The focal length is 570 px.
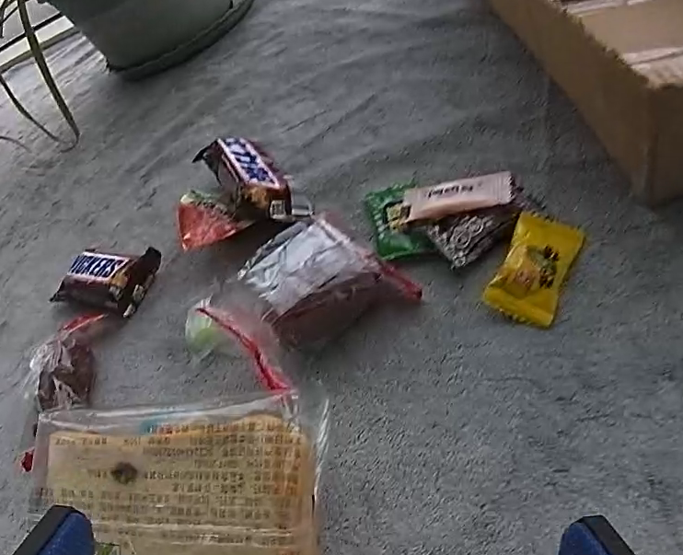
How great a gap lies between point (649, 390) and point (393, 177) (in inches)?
5.96

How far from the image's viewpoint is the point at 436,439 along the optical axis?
0.619 feet

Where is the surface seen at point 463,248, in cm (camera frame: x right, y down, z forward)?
(4.9, -1.2, 22.4)

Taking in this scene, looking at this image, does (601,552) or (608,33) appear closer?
(601,552)

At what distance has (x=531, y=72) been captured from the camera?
27.9 centimetres

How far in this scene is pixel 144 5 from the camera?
0.39m

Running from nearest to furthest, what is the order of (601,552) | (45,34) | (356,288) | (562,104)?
(601,552)
(356,288)
(562,104)
(45,34)

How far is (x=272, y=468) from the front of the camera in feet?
0.52

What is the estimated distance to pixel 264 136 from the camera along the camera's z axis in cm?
32.6

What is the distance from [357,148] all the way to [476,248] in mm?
97

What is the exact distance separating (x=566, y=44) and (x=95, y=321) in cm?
26.2

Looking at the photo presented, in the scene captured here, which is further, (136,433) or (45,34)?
(45,34)

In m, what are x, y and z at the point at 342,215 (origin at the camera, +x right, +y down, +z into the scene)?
(0.001, -0.029, 0.265)

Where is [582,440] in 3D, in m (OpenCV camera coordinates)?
(0.080, 0.052, 0.170)

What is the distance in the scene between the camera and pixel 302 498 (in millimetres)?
159

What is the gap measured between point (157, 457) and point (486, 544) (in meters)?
0.11

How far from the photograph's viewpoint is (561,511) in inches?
6.29

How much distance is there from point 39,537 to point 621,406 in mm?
174

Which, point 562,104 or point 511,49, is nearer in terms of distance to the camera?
point 562,104

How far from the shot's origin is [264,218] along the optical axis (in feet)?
0.89

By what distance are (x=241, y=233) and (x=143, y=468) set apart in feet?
0.47

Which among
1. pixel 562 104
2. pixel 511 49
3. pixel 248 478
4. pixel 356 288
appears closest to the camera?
pixel 248 478

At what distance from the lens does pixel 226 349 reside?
0.804ft
